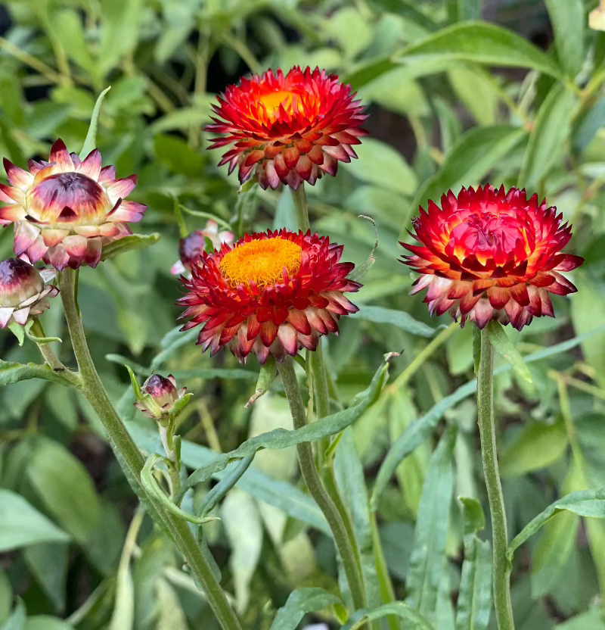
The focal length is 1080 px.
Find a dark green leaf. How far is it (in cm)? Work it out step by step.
Pixel: (432, 528)
Opposite edges: (420, 612), (448, 426)
Size in the image = sqrt((448 - 420)**2 + (612 - 426)**2) = 188 px
Physical size ~ 5.9 cm
Depth = focal length * physical size / size in the image = 1080 * 5.9 / 188 = 33.9 cm
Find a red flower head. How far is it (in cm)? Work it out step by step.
Pixel: (491, 256)
Opposite edges: (401, 244), (579, 265)
Size in the image = sqrt((579 - 401)**2 + (265 - 244)**2) = 179 px
Physical size ~ 4.2 cm
Depth = focal length * physical size / size in the image = 1080 * 4.2 / 179 = 25.3 cm
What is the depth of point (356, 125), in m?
0.296
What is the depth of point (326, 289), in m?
0.259
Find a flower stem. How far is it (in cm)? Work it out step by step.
Pixel: (318, 486)
Opposite edges: (280, 363), (361, 606)
Size in the image = sqrt((361 - 280)**2 + (606 - 363)**2) = 256 px
Physical size ~ 6.6 cm
Depth = focal length * physical size / size in the image = 1080 * 6.6 / 256 = 27.8 cm
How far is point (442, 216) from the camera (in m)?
0.264
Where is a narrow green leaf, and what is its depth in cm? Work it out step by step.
Pixel: (296, 435)
Opposite edges: (182, 486), (385, 382)
Size in the image = sqrt((385 - 182)**2 + (486 - 382)**2) = 228 px
Physical size ~ 5.4 cm
Depth = focal length * physical size / size in the image = 1080 * 5.4 / 228 = 25.6 cm
